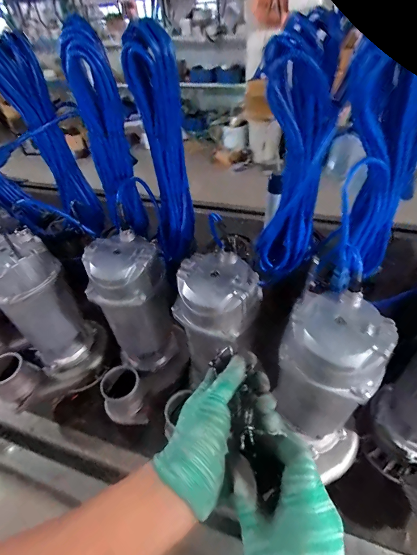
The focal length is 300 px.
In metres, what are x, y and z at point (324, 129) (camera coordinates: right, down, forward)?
(0.147, -0.188, 0.383)

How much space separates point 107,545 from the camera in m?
0.264

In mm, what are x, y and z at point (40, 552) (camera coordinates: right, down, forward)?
(-151, 248, 270)

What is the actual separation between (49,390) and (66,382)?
0.123ft

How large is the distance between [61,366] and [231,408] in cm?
52.6

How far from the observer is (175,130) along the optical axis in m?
0.467

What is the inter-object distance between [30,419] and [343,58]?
0.910m

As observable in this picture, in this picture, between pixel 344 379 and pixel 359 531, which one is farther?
pixel 359 531

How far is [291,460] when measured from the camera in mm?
258

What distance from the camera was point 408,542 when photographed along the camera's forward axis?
20.06 inches

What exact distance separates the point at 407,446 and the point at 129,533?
0.494 m

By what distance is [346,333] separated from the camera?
0.369 metres

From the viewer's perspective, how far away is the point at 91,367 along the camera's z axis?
70.4 cm

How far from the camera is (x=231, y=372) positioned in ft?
1.079

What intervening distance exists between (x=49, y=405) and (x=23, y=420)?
8.0cm

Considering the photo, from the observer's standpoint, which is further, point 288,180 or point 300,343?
point 288,180

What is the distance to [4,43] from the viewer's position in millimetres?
429

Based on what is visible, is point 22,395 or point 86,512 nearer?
point 86,512

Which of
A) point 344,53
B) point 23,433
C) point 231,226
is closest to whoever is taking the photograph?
point 344,53

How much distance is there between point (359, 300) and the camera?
15.72 inches

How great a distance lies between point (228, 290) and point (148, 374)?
351 mm

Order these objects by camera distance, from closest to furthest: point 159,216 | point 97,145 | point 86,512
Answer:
point 86,512 → point 97,145 → point 159,216

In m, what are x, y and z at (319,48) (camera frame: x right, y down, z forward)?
(0.121, -0.251, 0.329)
